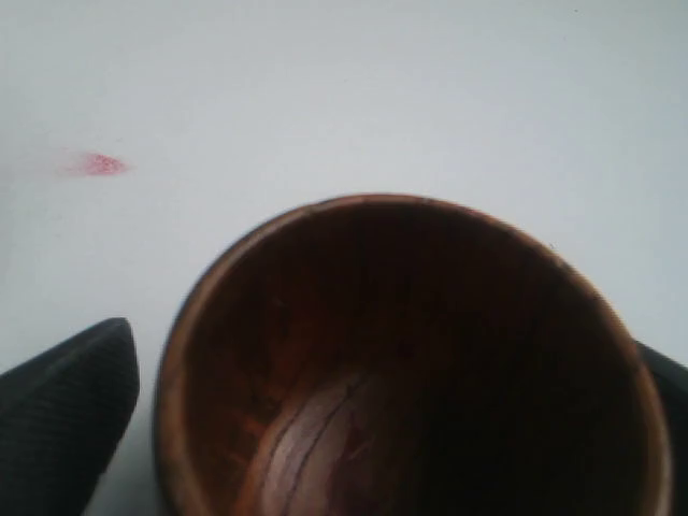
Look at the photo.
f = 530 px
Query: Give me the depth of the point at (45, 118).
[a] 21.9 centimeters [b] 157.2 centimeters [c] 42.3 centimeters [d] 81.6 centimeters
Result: a
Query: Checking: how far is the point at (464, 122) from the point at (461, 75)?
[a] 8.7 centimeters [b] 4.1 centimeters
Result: b
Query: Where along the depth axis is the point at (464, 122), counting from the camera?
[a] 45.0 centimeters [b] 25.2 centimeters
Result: b
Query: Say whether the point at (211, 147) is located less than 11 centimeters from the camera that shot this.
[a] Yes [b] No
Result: b
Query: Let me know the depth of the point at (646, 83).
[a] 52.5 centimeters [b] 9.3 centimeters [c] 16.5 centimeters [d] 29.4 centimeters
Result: d
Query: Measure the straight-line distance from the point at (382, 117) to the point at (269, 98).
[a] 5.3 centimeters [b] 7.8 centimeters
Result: a
